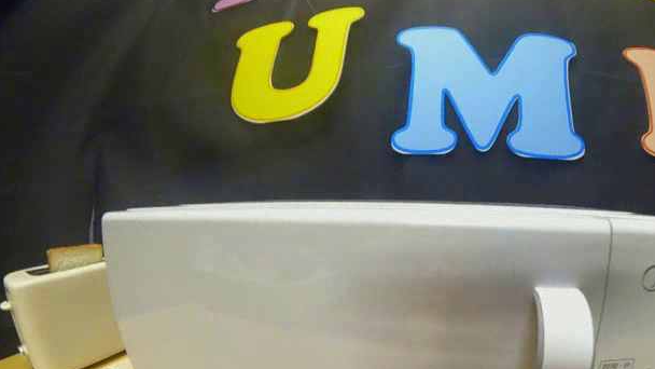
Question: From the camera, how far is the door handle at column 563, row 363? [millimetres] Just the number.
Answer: 88

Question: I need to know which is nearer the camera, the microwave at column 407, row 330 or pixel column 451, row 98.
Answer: microwave at column 407, row 330

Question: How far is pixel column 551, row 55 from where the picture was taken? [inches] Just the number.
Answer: 20.8

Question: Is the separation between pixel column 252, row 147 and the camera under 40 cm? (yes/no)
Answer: no

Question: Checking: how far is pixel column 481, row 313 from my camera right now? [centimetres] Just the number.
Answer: 12.1

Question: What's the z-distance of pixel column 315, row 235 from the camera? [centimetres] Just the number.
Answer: 15.2

